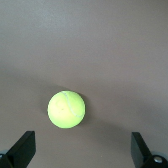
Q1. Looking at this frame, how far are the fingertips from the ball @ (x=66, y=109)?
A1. approx. 0.099 metres

